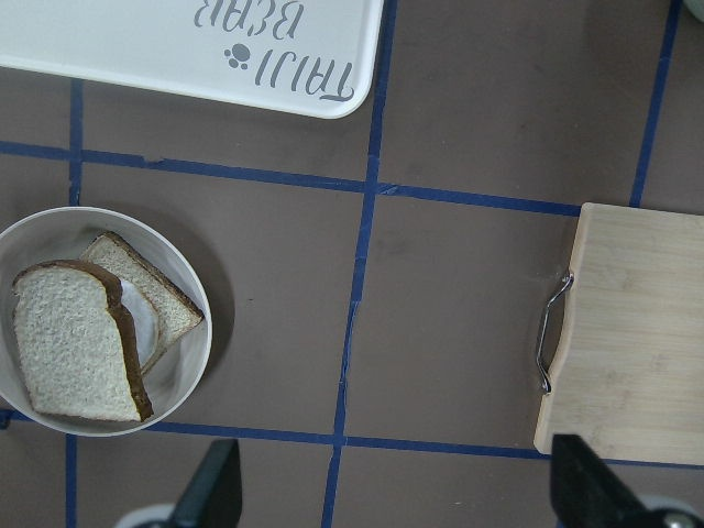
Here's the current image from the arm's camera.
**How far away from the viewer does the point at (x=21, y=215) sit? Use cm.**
42.9 centimeters.

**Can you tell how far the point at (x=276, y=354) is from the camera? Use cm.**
46.4 centimeters.

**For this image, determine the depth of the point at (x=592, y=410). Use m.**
0.475 meters.

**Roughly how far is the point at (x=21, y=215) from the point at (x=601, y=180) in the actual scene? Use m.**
0.498 meters.

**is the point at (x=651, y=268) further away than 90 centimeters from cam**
No.

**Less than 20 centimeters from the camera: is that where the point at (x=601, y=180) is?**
No.

